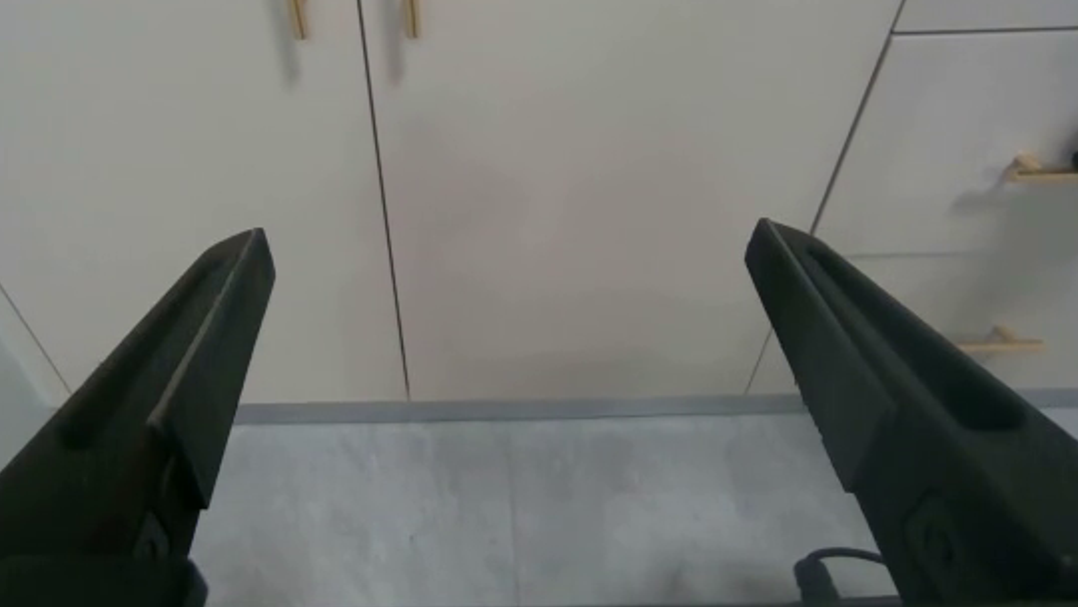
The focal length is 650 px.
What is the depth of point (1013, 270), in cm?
65.4
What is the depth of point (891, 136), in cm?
54.9
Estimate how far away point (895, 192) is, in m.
0.586
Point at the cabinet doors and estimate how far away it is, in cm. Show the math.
Position in the image: (629, 128)
Edge pixels: (386, 153), (835, 153)
Size in the image = 835 - 386 = 449 px
Real size ≈ 38.6 cm
Depth = focal length × real size / size in the image = 650 × 38.6 / 449 = 55.9 cm
